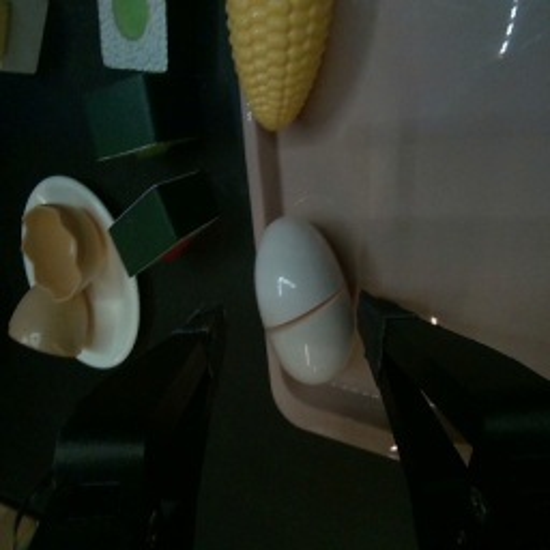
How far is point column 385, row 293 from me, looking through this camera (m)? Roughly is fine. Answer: 0.18 meters
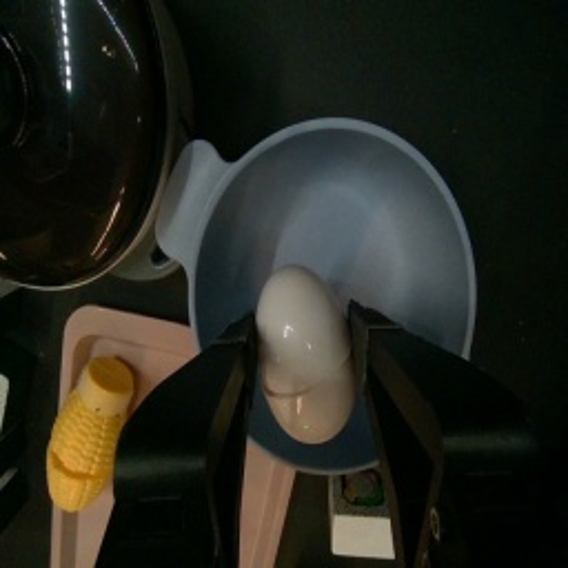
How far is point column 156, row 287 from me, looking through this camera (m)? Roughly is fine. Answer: 0.25 meters
